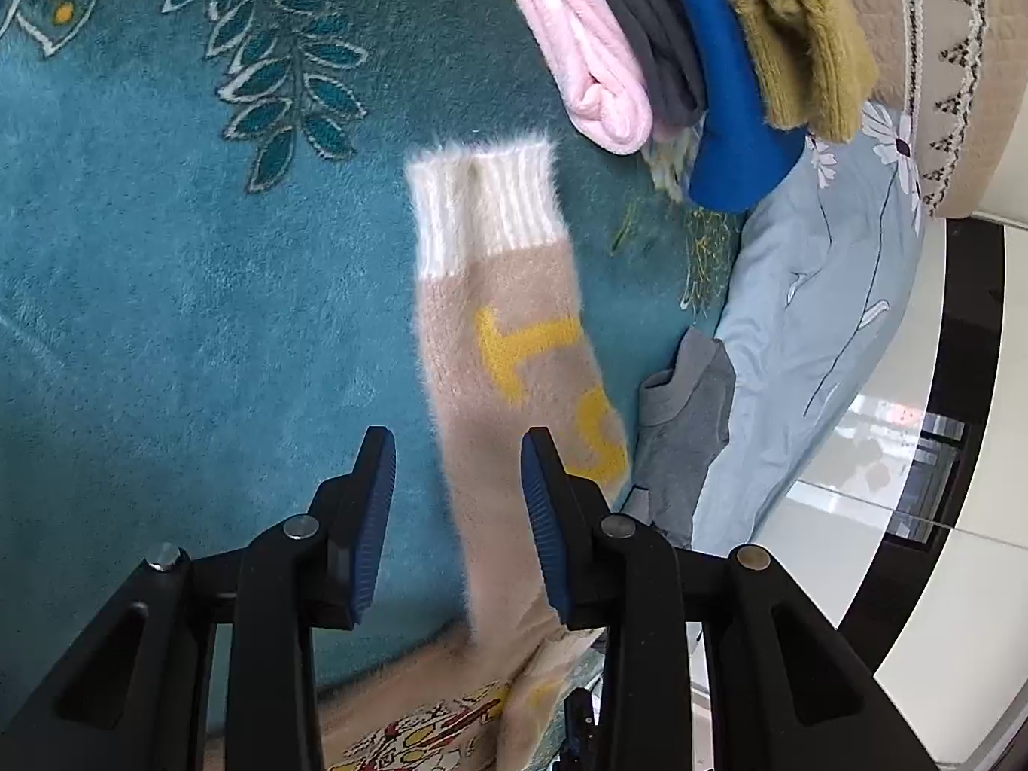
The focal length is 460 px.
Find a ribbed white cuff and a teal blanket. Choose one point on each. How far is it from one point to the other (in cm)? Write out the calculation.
Ribbed white cuff: pixel (483, 203), depth ≈ 19.4 cm
Teal blanket: pixel (156, 50), depth ≈ 10.7 cm
Offset across the image ≈ 11.5 cm
Depth offset = 19.4 - 10.7 = 8.7 cm
Distance = √(offset across the image² + depth offset²) = √(11.5² + 8.7²) = 14.4 cm
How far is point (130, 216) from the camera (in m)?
0.117
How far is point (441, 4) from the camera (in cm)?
17.7
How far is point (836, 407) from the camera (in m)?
0.749
